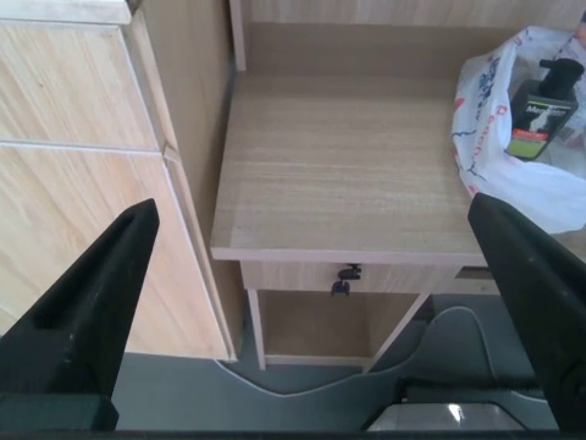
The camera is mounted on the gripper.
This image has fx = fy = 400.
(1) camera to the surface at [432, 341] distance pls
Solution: 43.0 inches
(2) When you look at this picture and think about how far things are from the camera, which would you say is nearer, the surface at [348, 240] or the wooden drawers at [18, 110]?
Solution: The wooden drawers at [18, 110]
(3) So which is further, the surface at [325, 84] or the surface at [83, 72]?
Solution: The surface at [325, 84]
